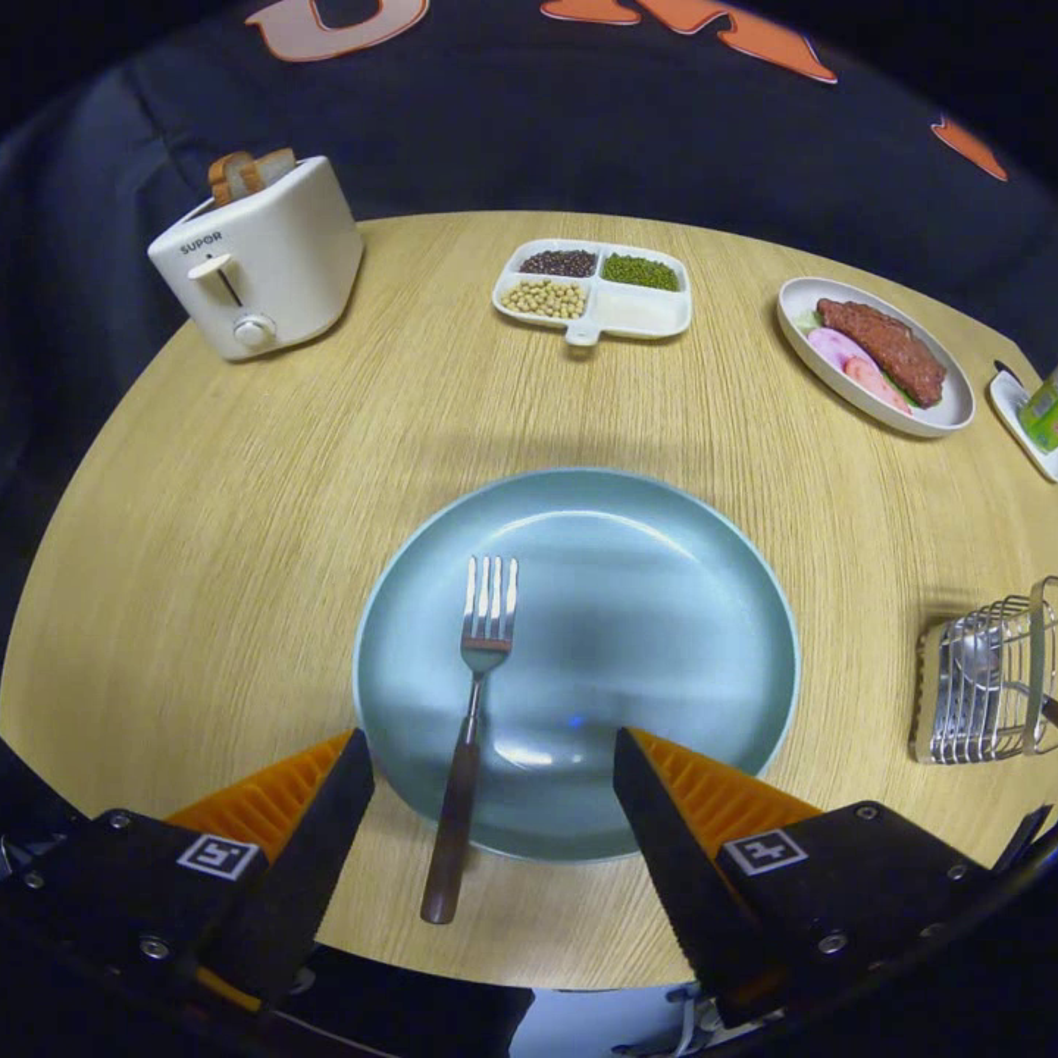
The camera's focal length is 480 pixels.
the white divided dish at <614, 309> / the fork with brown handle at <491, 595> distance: 26 cm.
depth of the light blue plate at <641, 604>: 23 cm.
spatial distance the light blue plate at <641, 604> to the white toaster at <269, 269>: 35 cm.
